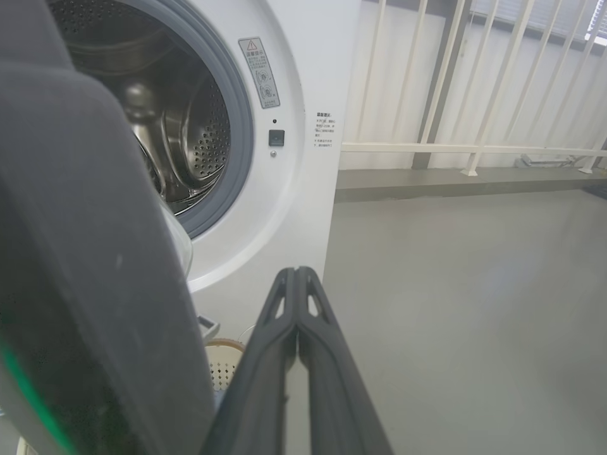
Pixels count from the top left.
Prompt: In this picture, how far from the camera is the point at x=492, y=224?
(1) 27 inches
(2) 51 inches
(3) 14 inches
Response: 2

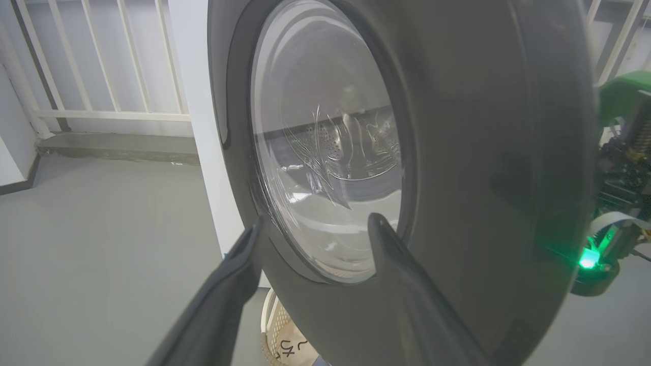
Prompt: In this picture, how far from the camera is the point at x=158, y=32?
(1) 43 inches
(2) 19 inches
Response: 1

